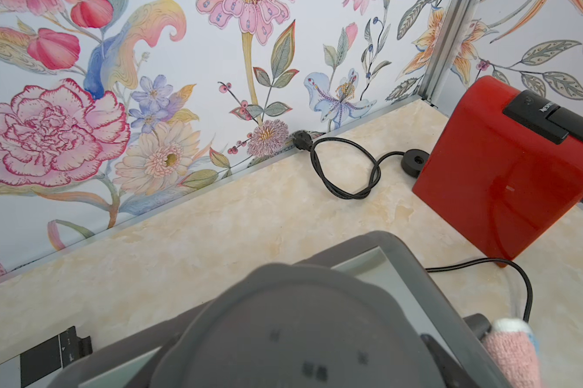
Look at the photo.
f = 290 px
Q1. To centre the red coffee machine located at (519,159) in a zoomed-in view, which direction should the image itself be dragged, left or right?
[a] right
[b] left
A1. [b]

Q2. Suppose the image is mirrored so that its left and right trade places. Is the red coffee machine located at (519,159) then on the left or right side?
[a] left
[b] right
A2. [a]

